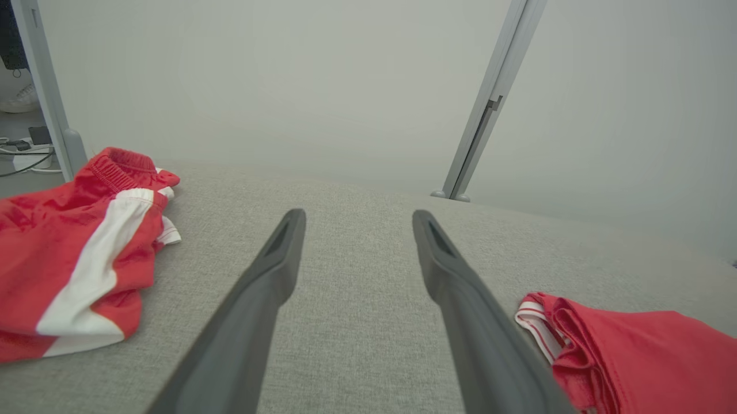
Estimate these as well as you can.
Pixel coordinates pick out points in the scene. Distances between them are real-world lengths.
Input: If I drew a straight line from the point at x=505, y=53 to the point at x=145, y=351, how long would it be? Round it.
Output: 0.73 m
Input: Camera-to-point at x=220, y=132 range? Round it.
Output: 0.69 m
Input: between the point at x=671, y=189 and the point at x=505, y=53 which is further from camera
Output: The point at x=671, y=189
Input: How much distance separates the camera from the point at x=145, y=351? Round it.
Output: 0.18 m
